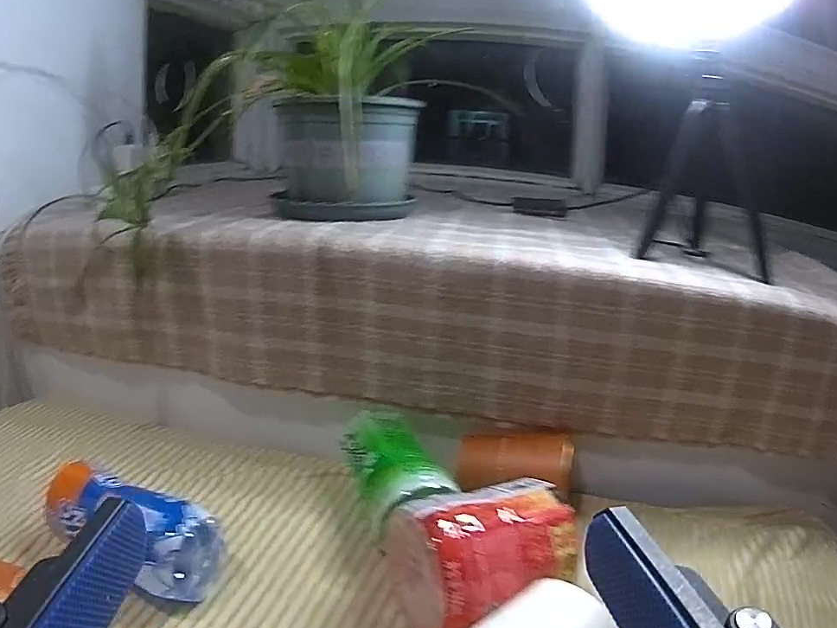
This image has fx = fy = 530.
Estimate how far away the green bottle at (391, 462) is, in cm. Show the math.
Actual size ≈ 5.4 cm
Opposite edges: (356, 482), (422, 445)
Apparent size = √((422 − 356)² + (482 − 445)²) = 76 px
Depth = focal length × actual size ÷ apparent size = 530 × 5.4 ÷ 76 = 37.7 cm
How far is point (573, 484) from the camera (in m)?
0.41
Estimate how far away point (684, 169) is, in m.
0.37
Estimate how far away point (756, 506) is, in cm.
36.1
